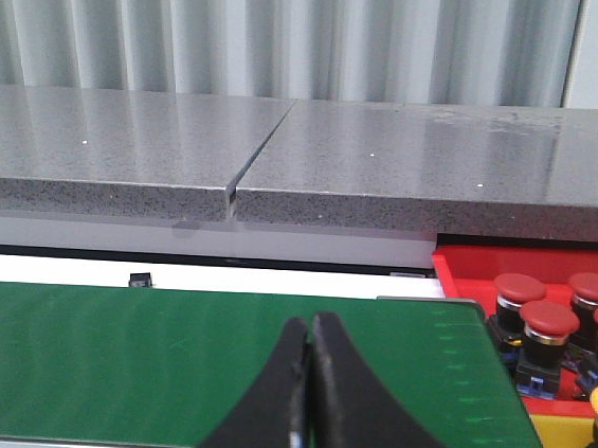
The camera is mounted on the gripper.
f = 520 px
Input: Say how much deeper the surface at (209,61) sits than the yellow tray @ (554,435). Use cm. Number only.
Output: 77.8
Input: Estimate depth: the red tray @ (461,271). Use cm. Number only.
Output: 55.8
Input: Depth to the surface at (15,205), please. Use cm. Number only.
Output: 57.5
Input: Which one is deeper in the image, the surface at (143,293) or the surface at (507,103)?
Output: surface at (507,103)
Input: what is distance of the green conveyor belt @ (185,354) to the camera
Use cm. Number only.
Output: 32.8
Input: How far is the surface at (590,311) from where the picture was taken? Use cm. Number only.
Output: 39.9
